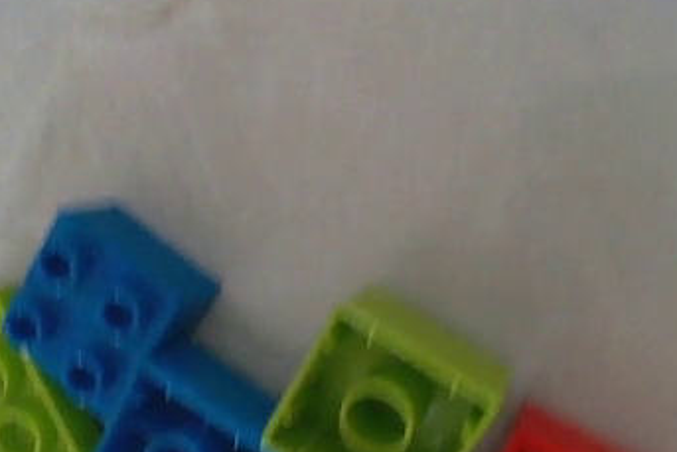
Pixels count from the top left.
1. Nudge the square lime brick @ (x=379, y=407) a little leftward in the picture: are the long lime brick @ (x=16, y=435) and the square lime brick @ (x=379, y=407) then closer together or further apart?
closer together
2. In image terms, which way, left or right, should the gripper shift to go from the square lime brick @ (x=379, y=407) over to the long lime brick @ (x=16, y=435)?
left
